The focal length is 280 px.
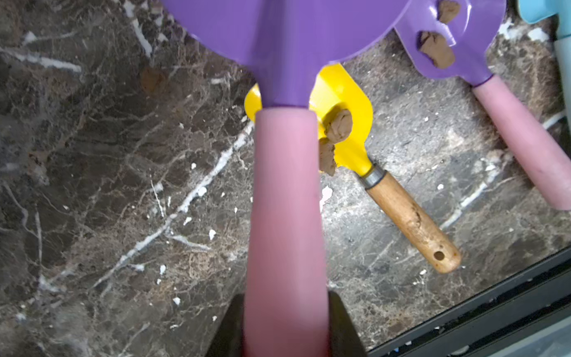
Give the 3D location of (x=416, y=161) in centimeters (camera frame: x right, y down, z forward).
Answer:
(10.2, -1.3, 22.0)

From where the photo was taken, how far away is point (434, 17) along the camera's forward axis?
18.3 centimetres

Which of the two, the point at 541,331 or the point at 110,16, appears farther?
the point at 541,331

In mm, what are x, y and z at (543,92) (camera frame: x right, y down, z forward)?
(191, -60, 205)

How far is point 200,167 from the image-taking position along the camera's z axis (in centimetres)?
22.1

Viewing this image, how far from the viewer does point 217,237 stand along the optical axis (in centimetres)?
23.8

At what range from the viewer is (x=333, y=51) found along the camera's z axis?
75mm

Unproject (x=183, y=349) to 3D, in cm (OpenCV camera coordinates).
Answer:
(-9.4, 14.5, 27.1)

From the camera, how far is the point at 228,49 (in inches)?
2.94

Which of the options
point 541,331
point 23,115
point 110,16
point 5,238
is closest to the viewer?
point 110,16

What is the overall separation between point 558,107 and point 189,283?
1.052 ft

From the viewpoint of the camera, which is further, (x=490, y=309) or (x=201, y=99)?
(x=490, y=309)

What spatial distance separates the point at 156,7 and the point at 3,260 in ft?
0.804

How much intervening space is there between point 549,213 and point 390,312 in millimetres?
149

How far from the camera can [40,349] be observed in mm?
272

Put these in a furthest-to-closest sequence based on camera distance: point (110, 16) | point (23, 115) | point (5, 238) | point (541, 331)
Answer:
point (541, 331) → point (5, 238) → point (23, 115) → point (110, 16)

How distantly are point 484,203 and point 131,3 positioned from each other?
30.5 cm

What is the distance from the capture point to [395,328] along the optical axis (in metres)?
0.265

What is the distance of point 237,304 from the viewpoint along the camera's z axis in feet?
0.299

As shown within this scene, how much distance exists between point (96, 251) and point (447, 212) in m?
0.295

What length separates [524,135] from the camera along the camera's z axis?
0.630 feet

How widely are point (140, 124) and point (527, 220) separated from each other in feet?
1.043

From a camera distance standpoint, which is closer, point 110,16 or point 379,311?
point 110,16
